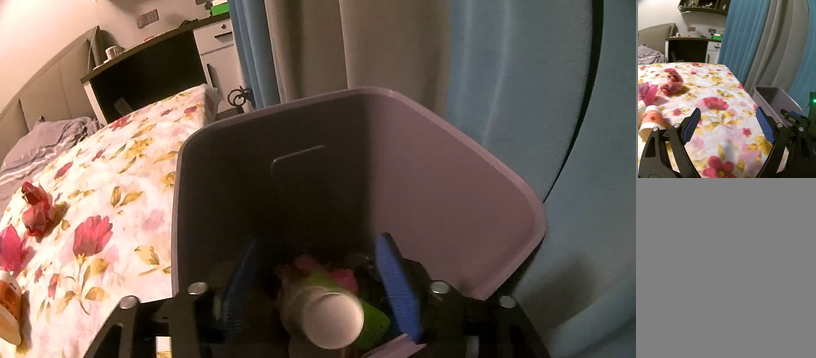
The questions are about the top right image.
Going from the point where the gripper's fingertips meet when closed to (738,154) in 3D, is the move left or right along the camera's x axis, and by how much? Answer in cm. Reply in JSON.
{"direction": "right", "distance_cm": 2.3}

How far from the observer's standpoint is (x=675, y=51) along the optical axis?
1.247 metres

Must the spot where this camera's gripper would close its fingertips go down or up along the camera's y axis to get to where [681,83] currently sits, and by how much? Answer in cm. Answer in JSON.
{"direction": "up", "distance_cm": 5.3}

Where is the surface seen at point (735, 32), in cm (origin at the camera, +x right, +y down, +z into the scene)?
(8.9, -64.3, 79.3)

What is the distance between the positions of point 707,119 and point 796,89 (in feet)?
1.538

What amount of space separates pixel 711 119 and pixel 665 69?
16.58 inches

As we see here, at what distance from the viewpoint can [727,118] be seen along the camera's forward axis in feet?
0.789

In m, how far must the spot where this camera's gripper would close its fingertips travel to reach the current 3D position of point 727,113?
0.132

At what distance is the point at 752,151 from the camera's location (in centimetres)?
15.9

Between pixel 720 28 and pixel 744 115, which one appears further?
pixel 720 28

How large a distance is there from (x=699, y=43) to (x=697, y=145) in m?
1.452

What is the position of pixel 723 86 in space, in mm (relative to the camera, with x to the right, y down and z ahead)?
(-15, -12, 380)

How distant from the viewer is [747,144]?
176 mm

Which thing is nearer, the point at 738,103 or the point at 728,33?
the point at 738,103

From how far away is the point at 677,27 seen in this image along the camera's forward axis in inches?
45.52

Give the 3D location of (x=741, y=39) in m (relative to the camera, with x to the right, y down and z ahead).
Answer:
(0.134, -0.468, 0.684)

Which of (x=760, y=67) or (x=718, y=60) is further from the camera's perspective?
(x=718, y=60)

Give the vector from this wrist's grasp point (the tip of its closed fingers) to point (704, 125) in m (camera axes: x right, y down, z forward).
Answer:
(-0.062, 0.066, 0.070)

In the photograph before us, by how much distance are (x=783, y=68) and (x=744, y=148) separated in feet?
1.408

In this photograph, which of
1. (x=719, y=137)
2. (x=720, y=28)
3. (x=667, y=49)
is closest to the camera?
(x=719, y=137)

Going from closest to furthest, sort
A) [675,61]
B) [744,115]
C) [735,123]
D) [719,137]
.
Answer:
1. [719,137]
2. [735,123]
3. [744,115]
4. [675,61]

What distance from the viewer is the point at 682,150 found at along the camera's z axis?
0.139 feet

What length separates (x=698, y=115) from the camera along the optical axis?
0.101 meters

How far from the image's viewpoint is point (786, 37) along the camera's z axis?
31.5cm

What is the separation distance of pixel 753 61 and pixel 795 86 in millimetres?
328

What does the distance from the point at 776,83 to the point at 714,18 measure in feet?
5.944

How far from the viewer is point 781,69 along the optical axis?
1.266 ft
